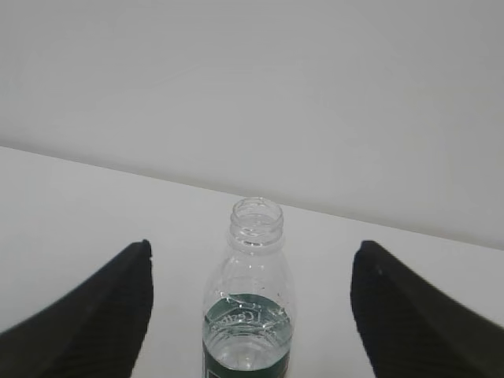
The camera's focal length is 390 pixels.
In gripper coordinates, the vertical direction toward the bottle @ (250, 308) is down.
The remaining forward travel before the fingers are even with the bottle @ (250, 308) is 0.079 metres.
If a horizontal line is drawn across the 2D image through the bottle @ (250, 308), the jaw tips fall above it.
